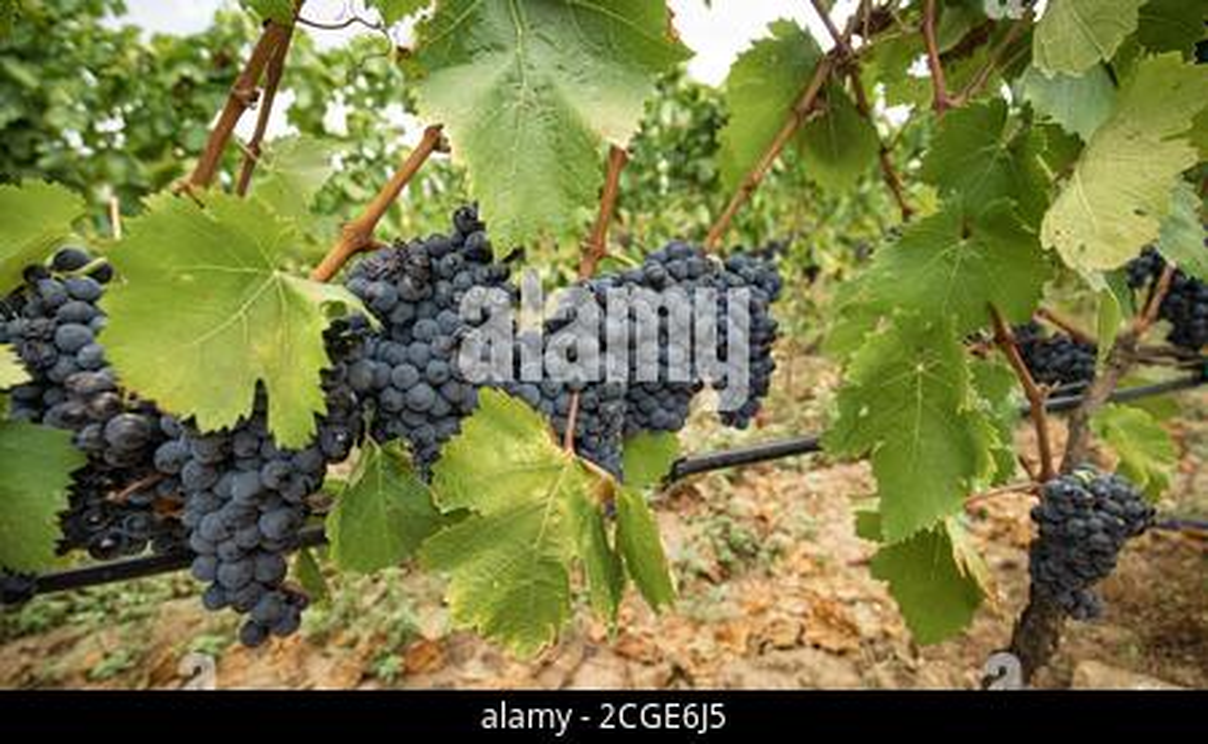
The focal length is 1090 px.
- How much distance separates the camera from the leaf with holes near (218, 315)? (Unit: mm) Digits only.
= 502
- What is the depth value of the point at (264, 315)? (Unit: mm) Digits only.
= 506
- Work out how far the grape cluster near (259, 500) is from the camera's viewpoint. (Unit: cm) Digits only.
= 52.1
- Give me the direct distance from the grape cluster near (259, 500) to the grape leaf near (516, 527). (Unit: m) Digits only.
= 0.130
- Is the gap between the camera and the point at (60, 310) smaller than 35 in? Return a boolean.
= True
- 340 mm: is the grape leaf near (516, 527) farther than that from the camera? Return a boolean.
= True
